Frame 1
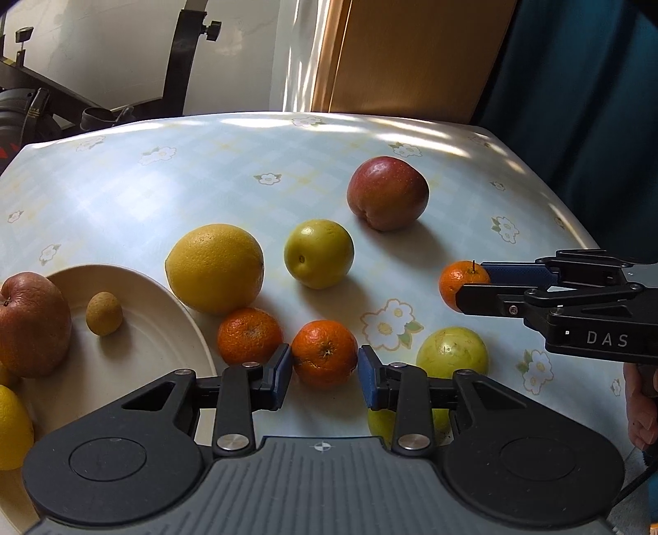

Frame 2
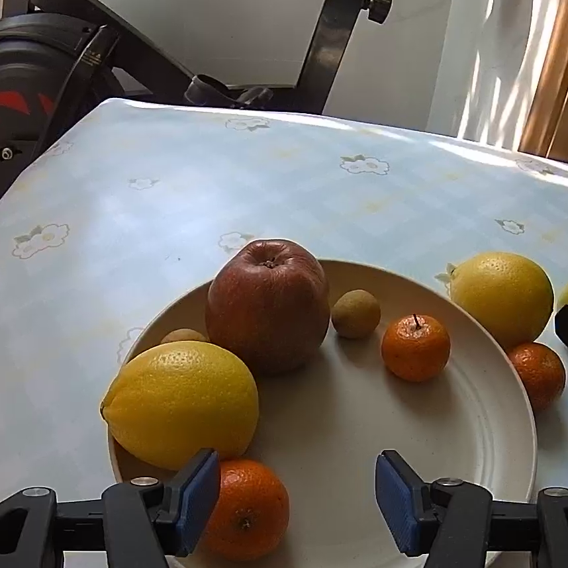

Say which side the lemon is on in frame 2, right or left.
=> left
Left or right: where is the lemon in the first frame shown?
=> left
